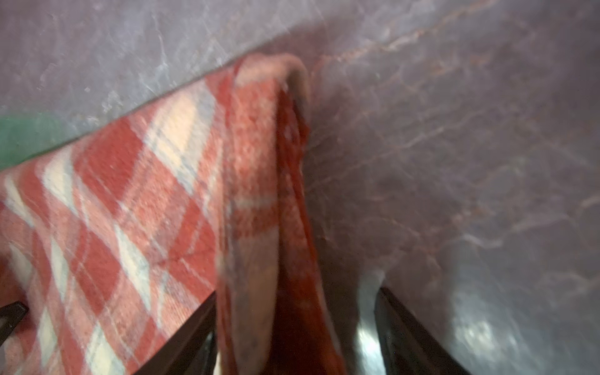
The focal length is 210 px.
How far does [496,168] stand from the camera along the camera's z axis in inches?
3.12

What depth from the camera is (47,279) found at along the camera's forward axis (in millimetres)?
185

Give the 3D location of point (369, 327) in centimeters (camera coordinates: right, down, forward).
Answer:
(3.5, 6.4, 9.9)

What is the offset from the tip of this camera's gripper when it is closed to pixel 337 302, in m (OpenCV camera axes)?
(0.021, 0.006, 0.011)

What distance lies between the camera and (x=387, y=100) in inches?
3.70

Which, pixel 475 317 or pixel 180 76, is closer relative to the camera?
pixel 475 317

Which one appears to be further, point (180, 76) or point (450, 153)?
point (180, 76)

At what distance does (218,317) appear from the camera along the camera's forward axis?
69mm

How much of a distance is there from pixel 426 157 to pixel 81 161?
20.0 centimetres

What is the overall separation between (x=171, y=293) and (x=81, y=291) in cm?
10.7

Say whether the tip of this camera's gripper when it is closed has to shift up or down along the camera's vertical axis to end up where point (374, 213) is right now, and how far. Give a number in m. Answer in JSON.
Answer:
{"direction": "up", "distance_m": 0.037}

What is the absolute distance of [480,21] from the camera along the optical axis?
8.0 centimetres

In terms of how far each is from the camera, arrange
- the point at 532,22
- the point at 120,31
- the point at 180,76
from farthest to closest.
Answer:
1. the point at 120,31
2. the point at 180,76
3. the point at 532,22

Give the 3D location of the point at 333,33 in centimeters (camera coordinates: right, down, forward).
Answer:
(1.8, -6.8, 10.3)

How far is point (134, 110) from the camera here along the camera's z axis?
0.552ft

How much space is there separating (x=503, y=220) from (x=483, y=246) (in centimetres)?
1.1

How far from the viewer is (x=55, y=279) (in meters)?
0.179

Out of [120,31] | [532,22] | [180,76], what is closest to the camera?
[532,22]

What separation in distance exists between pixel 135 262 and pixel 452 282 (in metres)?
0.167

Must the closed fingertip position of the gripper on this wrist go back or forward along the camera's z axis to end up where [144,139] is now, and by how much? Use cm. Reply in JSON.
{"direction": "forward", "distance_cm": 1.8}

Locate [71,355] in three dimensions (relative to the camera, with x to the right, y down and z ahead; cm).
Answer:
(-18.5, 13.4, 17.3)

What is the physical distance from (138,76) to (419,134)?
20.0 centimetres

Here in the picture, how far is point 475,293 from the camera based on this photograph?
0.083 meters

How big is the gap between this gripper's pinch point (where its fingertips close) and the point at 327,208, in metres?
0.043

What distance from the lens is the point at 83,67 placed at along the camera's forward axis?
199 millimetres

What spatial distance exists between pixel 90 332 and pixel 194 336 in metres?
0.161

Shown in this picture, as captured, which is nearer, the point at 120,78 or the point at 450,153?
the point at 450,153
